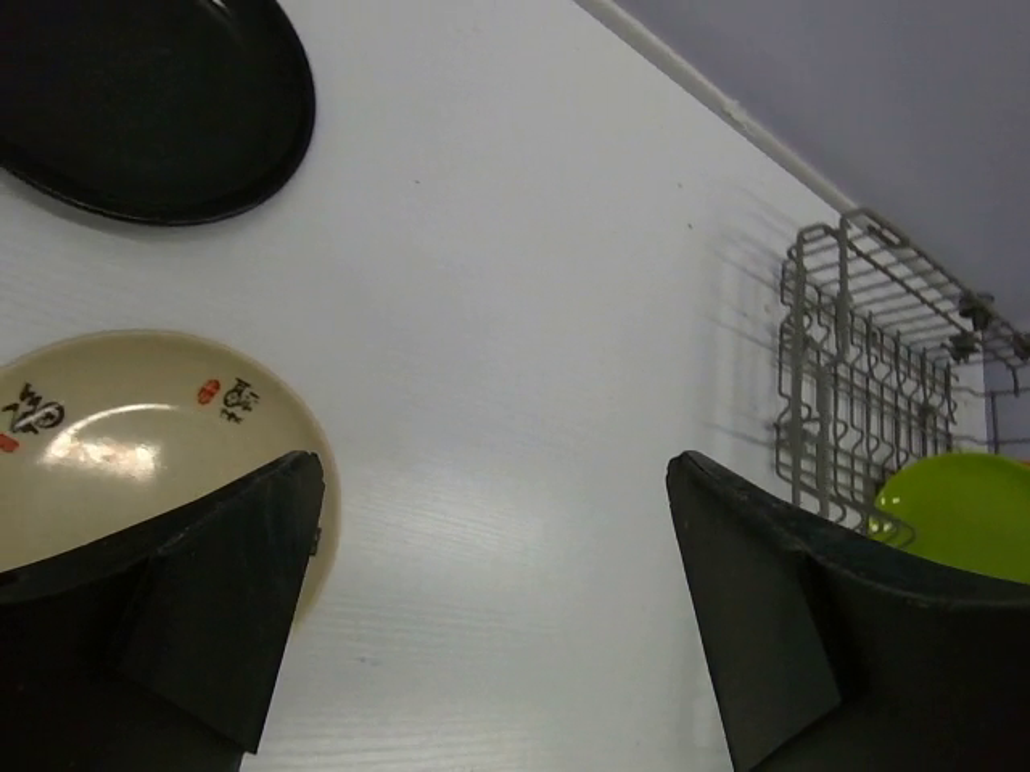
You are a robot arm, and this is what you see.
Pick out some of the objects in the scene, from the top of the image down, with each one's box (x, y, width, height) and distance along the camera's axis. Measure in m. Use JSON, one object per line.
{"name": "black plate", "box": [0, 0, 315, 225], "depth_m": 0.276}
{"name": "gray wire dish rack", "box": [776, 209, 254, 338], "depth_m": 0.637}
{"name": "beige plate", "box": [0, 331, 340, 287], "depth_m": 0.249}
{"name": "green plate", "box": [871, 454, 159, 130], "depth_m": 0.528}

